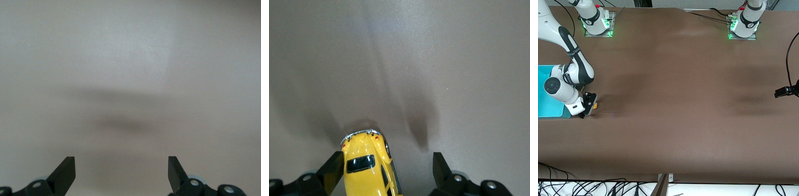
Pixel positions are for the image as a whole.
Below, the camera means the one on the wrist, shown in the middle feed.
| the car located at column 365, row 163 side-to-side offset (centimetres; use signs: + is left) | 2 |
